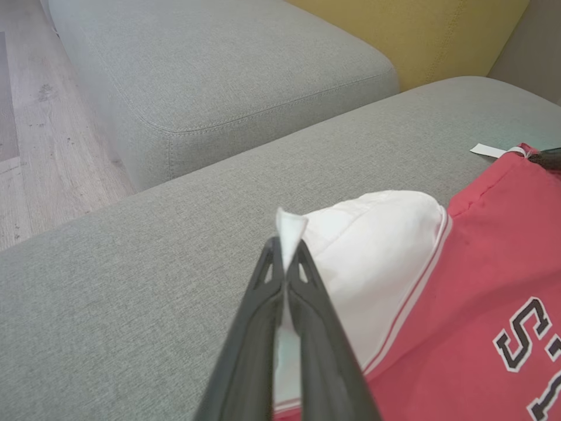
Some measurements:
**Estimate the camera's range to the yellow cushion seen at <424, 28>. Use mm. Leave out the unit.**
591

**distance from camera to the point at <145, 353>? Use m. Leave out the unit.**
0.176

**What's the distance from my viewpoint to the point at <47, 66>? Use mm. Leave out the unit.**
1206

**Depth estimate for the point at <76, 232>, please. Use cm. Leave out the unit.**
25.4

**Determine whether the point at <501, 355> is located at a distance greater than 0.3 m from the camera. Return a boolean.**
False

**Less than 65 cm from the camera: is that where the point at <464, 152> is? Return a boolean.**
True

